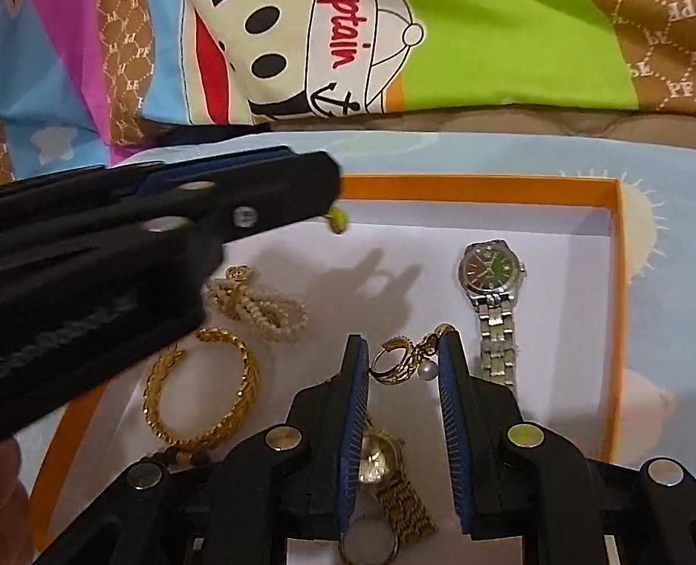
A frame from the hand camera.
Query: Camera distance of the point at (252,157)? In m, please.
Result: 0.132 m
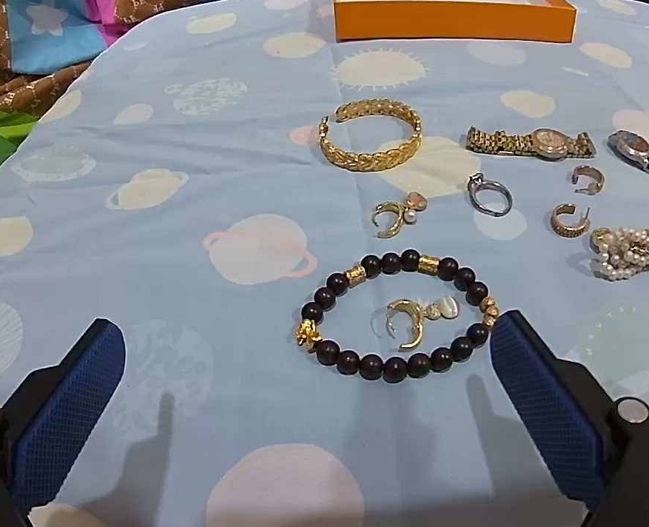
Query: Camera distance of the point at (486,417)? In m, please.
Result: 0.138 m
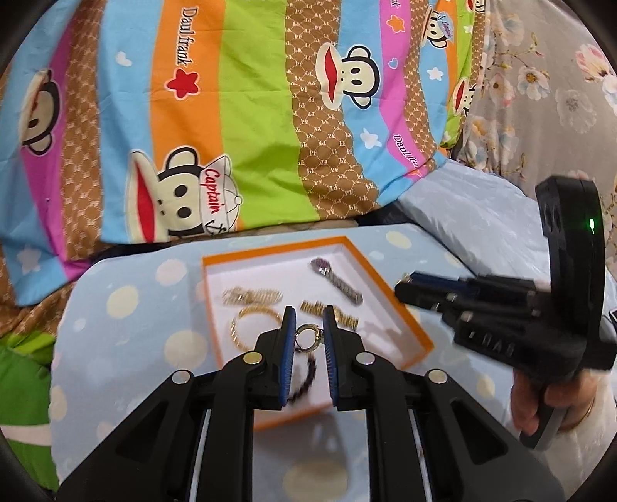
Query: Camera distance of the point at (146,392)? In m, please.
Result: 0.160 m
